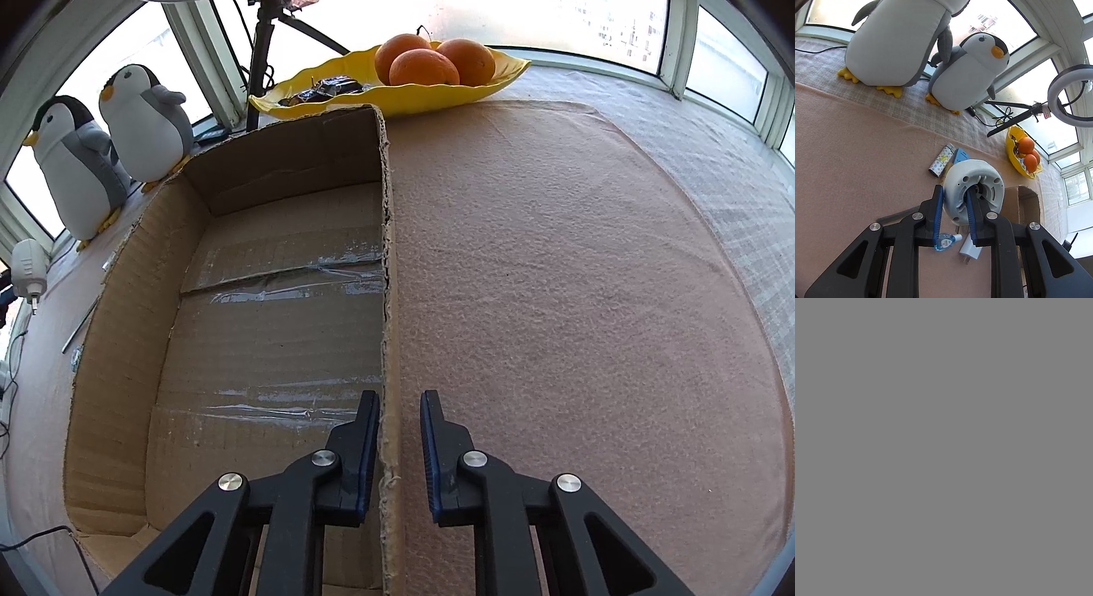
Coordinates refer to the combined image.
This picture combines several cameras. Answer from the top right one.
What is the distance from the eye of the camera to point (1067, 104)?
10.62 inches

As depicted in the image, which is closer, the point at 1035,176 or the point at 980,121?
the point at 980,121

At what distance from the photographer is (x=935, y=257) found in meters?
0.185

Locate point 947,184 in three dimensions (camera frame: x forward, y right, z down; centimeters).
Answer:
(11.5, 0.3, 2.9)

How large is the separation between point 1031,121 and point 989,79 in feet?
1.421

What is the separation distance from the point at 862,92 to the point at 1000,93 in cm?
41.5

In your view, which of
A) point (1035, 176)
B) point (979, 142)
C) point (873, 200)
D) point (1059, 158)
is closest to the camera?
point (873, 200)

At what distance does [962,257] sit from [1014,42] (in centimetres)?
51.9

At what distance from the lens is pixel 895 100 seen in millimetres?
265

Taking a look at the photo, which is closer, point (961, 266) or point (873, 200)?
point (873, 200)

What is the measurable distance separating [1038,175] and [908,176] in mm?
682

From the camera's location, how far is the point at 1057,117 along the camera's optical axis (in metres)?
0.318

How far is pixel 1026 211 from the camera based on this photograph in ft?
1.221

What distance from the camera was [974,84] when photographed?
275mm

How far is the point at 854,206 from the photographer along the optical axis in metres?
0.154

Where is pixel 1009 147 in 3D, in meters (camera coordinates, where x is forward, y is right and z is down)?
(0.404, 0.200, -0.006)

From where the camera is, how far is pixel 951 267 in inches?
7.45
